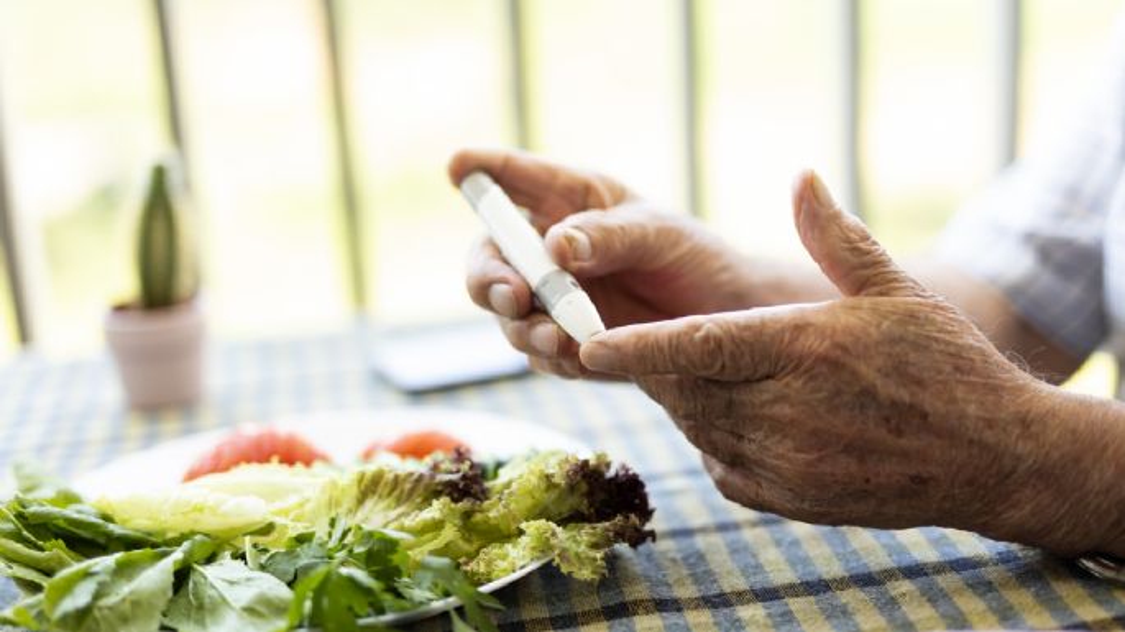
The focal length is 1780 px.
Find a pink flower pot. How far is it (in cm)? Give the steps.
Location: (158, 353)
Edges: (137, 307), (178, 404)
Apparent size = √((178 - 137)² + (404 - 307)²) = 105 px
Actual size ≈ 6.0 cm
Depth = focal length × actual size / apparent size = 1780 × 6.0 / 105 = 101.7 cm
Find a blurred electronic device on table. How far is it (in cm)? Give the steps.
Location: (445, 357)
Edges: (371, 358), (526, 357)
Apparent size = √((526 - 371)² + (358 - 357)²) = 155 px
Actual size ≈ 9.3 cm
Depth = focal length × actual size / apparent size = 1780 × 9.3 / 155 = 106.8 cm
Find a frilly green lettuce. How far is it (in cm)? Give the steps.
Location: (421, 506)
Edges: (101, 501), (647, 511)
Apparent size = √((647 - 101)² + (511 - 501)²) = 546 px
Actual size ≈ 22.3 cm
Depth = focal length × actual size / apparent size = 1780 × 22.3 / 546 = 72.7 cm
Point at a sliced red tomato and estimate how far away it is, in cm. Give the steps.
Location: (255, 452)
Edges: (188, 468), (327, 455)
Apparent size = √((327 - 188)² + (468 - 455)²) = 140 px
Actual size ≈ 6.5 cm
Depth = focal length × actual size / apparent size = 1780 × 6.5 / 140 = 82.6 cm
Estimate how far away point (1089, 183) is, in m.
0.930
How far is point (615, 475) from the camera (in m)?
0.730
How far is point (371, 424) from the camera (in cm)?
89.9
